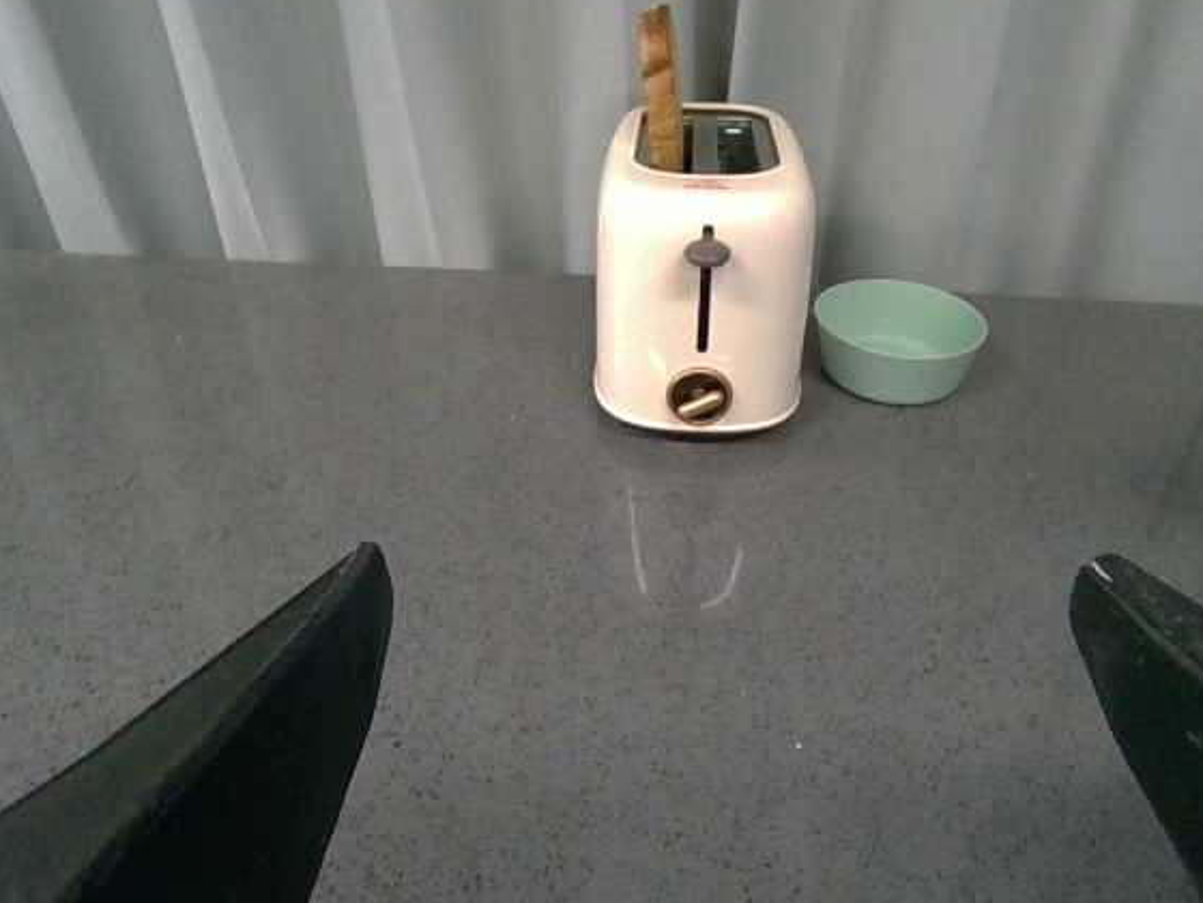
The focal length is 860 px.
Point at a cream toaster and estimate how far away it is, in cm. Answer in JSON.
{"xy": [703, 248], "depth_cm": 46.4}
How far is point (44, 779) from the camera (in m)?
0.34
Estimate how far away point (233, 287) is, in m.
0.77
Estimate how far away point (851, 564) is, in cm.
46.1
